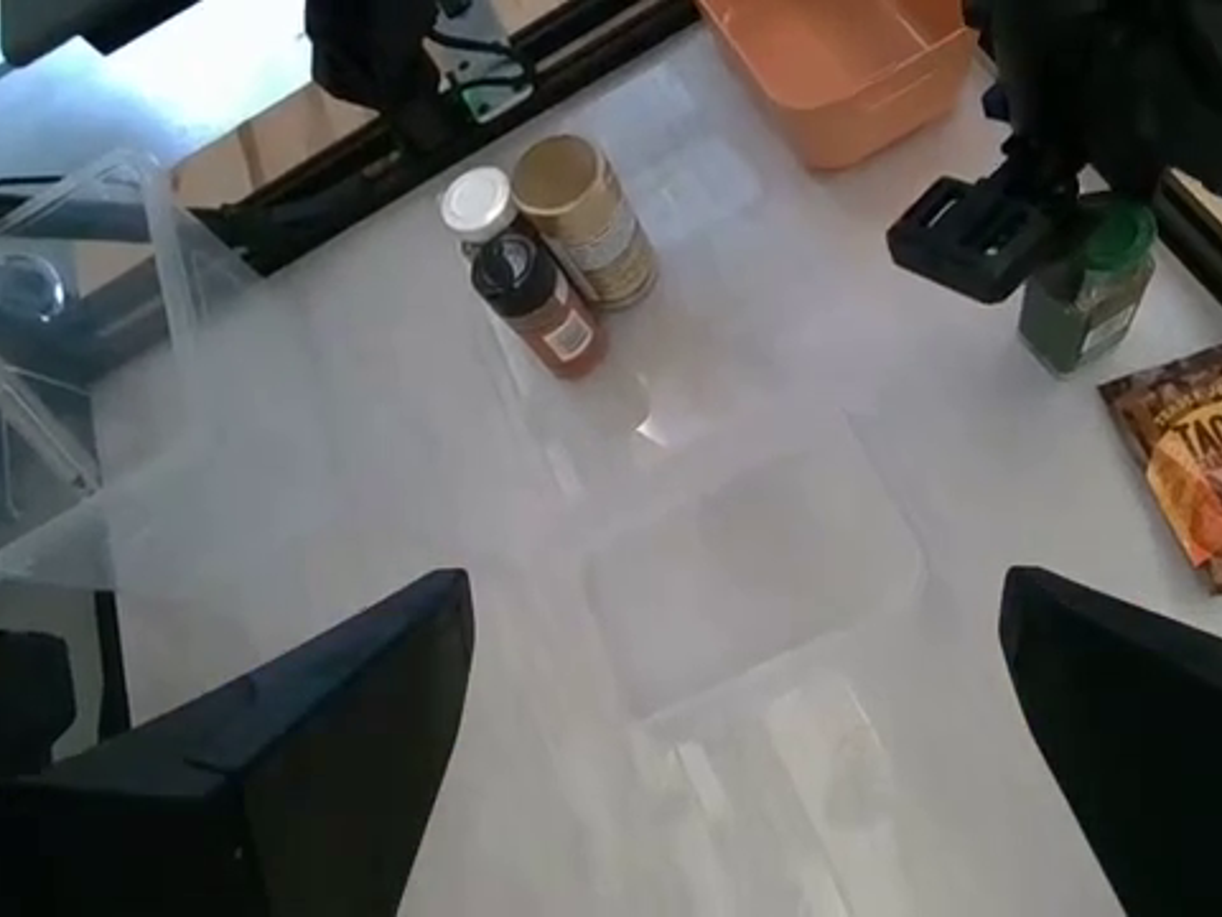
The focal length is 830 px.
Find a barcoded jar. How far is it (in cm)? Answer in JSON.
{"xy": [518, 278], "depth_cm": 46.5}
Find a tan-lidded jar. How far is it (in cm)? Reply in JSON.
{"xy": [568, 192], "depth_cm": 47.5}
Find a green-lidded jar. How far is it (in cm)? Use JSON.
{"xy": [1085, 291], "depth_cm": 38.4}
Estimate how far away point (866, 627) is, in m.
0.449
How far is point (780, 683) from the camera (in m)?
0.451
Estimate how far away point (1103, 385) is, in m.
0.455
